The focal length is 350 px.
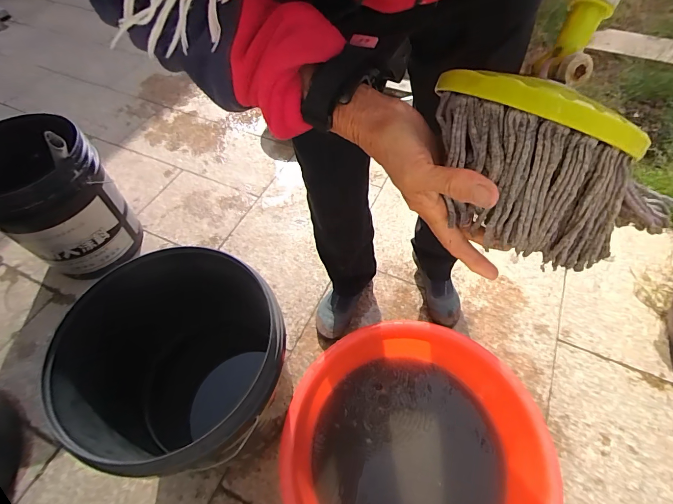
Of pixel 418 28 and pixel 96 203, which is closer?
pixel 418 28

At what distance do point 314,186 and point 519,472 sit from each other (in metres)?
0.64

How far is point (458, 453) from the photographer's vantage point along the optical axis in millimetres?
699

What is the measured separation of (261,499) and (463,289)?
0.69 metres

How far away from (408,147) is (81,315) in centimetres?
52.6

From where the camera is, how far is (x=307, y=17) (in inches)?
10.16

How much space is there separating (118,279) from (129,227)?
50.2cm

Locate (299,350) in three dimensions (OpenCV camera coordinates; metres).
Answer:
(-0.089, 0.241, 0.862)

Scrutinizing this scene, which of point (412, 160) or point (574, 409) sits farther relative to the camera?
point (574, 409)

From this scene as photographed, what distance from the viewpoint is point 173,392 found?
0.77 meters

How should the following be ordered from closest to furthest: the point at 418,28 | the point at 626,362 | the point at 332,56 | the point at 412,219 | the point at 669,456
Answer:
the point at 332,56, the point at 418,28, the point at 669,456, the point at 626,362, the point at 412,219

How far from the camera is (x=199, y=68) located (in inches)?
11.11

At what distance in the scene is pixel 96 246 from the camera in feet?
2.98

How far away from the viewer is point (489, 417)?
2.382ft

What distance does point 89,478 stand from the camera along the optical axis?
670mm

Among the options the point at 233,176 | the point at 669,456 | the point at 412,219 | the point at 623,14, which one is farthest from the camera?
the point at 623,14

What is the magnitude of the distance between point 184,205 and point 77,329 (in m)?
0.73

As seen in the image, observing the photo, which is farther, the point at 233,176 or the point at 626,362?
the point at 233,176

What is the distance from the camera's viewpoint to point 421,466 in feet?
2.25

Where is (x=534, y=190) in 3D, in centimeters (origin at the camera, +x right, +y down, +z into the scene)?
(14.0, -4.4, 25.1)

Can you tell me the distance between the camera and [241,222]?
1.14m

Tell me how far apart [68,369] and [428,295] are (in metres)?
0.76

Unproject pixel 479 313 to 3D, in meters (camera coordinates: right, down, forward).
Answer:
(0.380, 0.163, 0.941)
